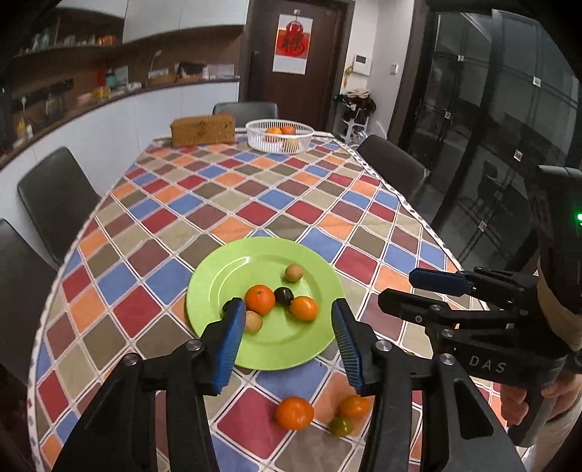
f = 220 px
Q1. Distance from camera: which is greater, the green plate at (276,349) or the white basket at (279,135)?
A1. the white basket

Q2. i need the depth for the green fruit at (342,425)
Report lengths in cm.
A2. 17.6 cm

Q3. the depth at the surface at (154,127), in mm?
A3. 1421 mm

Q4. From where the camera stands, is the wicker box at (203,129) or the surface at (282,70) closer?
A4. the wicker box at (203,129)

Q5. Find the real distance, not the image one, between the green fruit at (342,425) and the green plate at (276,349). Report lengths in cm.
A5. 12.2 cm

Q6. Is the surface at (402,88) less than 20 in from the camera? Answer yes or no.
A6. no

